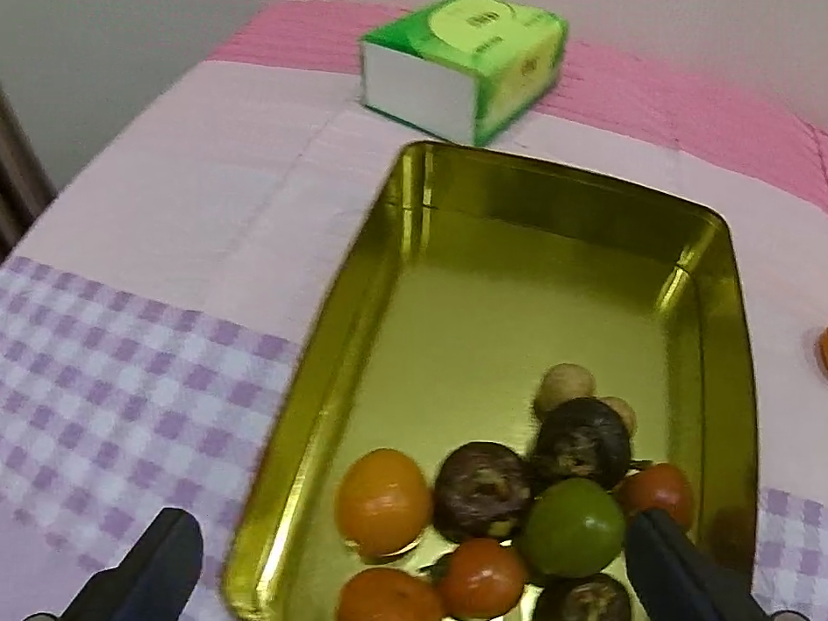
A pointer held at the green round fruit @ [575, 526] should indicate the orange @ [381, 499]. Which way in the image does it aim horizontally, left or right?
left

Of the green round fruit @ [575, 526] or the orange @ [381, 499], which one would someone be wrong to call the one on the right in this photo?
the orange

